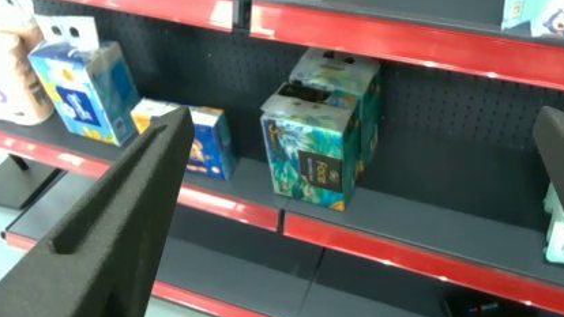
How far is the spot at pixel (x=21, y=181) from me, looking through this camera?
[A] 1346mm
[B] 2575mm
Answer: A
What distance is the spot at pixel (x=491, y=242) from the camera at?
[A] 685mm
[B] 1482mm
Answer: A
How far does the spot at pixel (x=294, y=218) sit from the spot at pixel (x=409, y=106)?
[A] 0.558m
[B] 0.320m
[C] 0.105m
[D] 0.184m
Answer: B
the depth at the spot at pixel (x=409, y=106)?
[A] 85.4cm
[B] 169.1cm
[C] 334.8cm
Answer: A
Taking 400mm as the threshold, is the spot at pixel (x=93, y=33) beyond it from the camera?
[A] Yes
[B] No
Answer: A
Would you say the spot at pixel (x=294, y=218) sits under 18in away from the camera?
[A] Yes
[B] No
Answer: B
